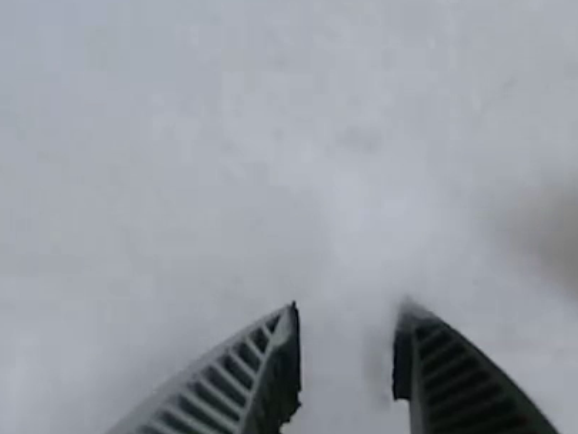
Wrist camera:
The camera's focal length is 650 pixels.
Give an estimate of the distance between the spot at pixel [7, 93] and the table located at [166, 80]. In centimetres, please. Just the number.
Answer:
3.7
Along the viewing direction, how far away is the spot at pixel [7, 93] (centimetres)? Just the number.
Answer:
15.6
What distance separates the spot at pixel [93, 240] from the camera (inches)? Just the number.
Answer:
6.2
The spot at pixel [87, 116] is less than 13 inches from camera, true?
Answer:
yes
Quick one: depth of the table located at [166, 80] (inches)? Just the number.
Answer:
6.1
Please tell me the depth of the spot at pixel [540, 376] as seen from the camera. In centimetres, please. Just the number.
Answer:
15.4
